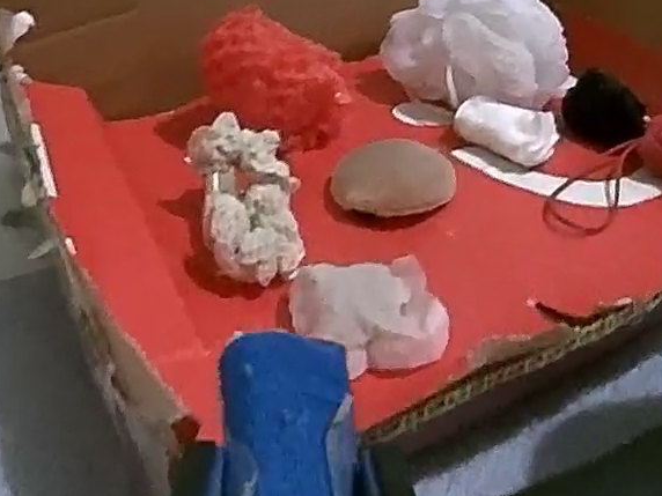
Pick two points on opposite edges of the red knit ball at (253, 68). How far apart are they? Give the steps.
Actual size: about 7.6 cm
Edges: (203, 40), (341, 119)
Apparent size = sqrt((341 - 203)^2 + (119 - 40)^2) = 159 px
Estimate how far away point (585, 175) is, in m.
0.314
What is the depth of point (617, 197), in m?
0.296
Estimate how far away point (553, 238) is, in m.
0.276
